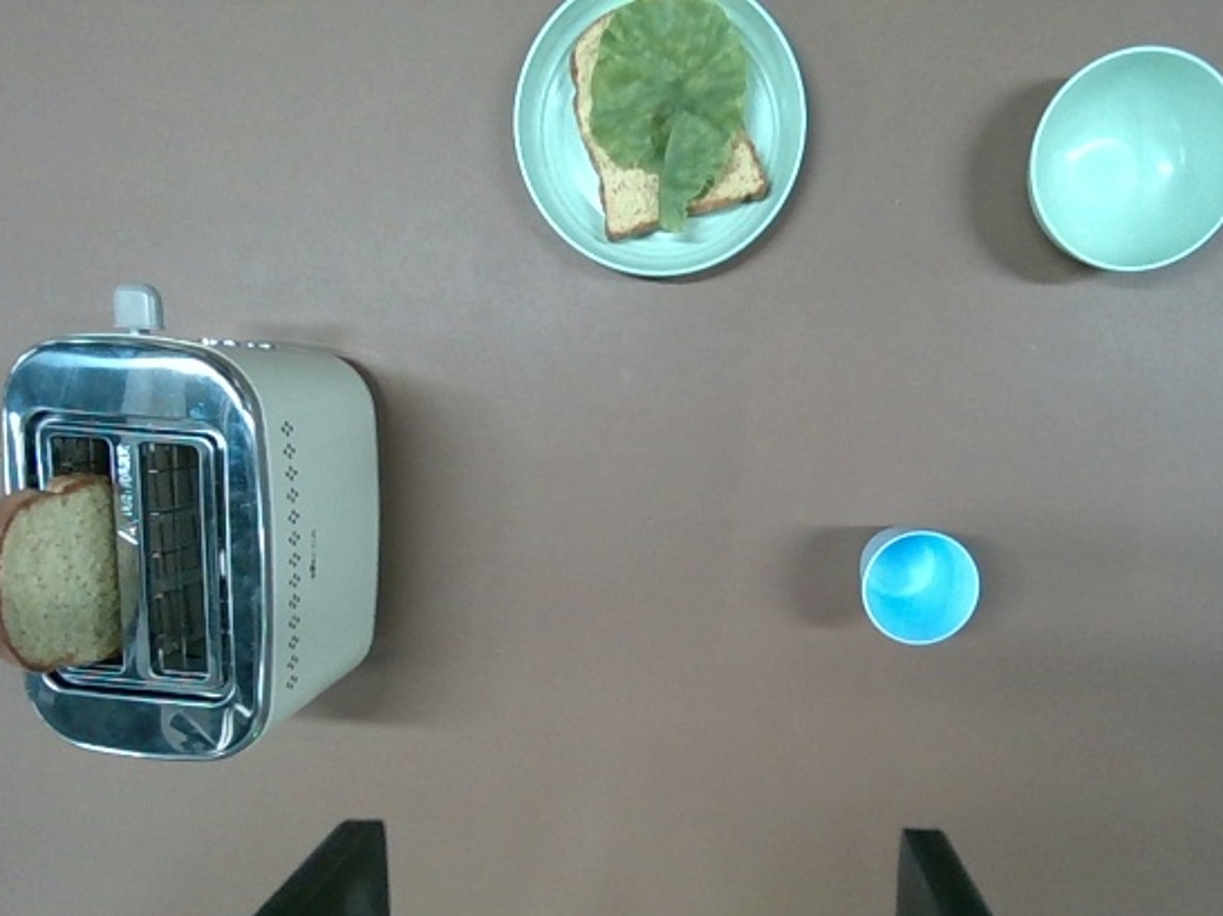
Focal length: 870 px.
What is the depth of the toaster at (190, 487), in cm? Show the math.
Real span ~ 25.0 cm
Opposite edges: (190, 341), (190, 758)
Apparent span = 758 - 341 = 417 px
Depth = focal length * real span / apparent span = 870 * 25.0 / 417 = 52.2 cm
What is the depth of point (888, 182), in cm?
60.9
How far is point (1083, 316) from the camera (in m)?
0.619
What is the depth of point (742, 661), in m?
0.679
